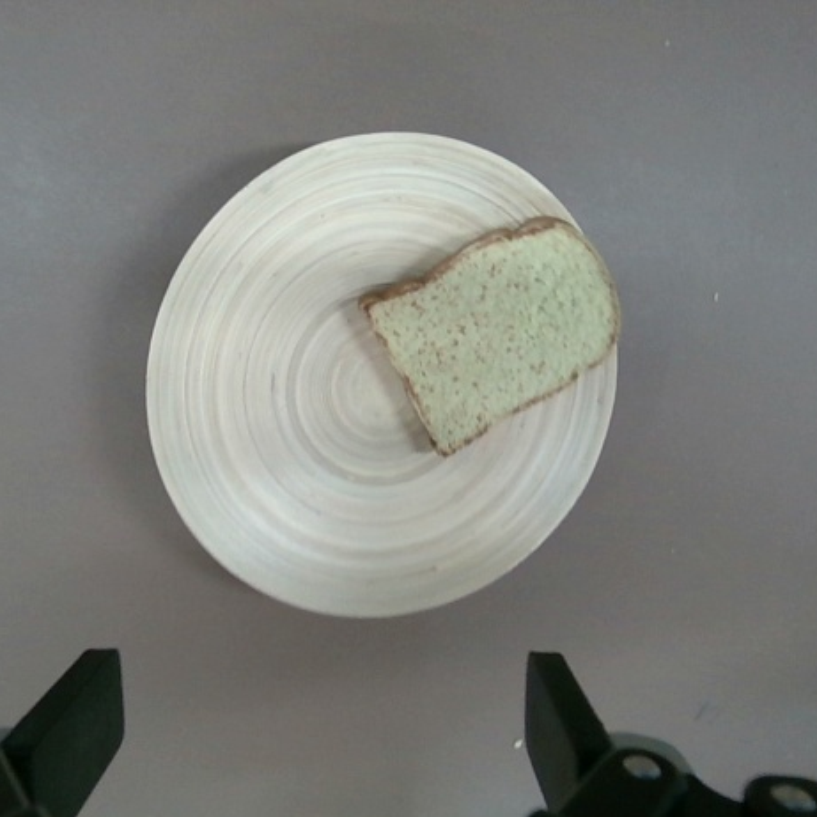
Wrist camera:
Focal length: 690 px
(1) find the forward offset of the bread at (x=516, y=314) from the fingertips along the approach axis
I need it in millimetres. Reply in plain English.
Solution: The remaining forward travel before the fingers are even with the bread at (x=516, y=314) is 276 mm.
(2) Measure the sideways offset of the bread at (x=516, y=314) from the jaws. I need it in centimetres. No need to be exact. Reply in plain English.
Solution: The TCP must translate sideways to align with the bread at (x=516, y=314), by 10 cm right.
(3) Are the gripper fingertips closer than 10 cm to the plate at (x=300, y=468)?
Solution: no
